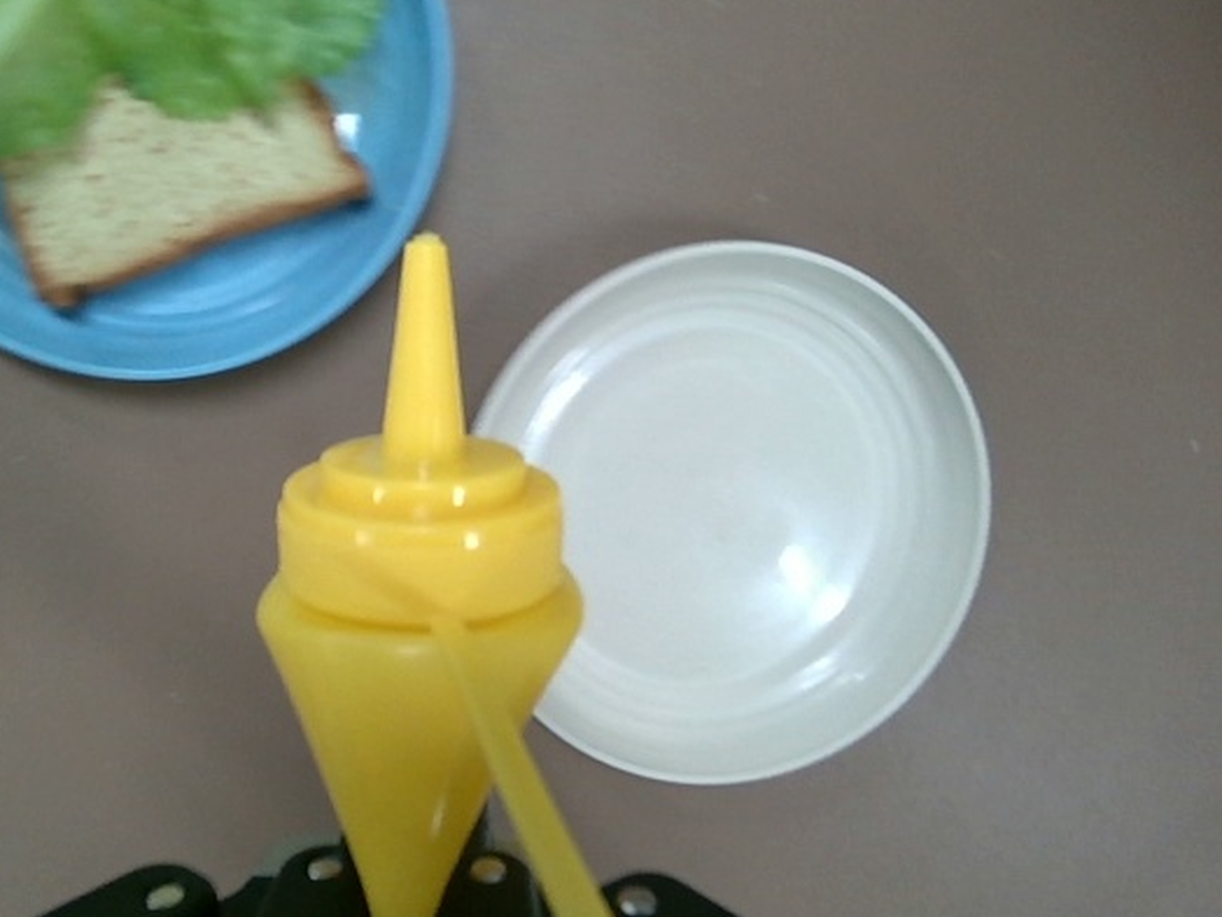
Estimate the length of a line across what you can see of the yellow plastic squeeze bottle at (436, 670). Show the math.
Actual size ≈ 3.9 cm
Edge pixels: (296, 712), (578, 629)
Apparent size = √((578 - 296)² + (712 - 629)²) = 294 px
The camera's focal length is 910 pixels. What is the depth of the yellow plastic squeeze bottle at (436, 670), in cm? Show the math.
Distance = focal length × actual size / apparent size = 910 × 3.9 / 294 = 12.1 cm
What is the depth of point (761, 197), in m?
0.336
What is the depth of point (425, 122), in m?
0.296
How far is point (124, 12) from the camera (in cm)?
26.5
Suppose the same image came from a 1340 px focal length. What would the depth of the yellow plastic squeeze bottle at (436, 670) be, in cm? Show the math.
Distance = focal length × actual size / apparent size = 1340 × 3.9 / 294 = 17.8 cm
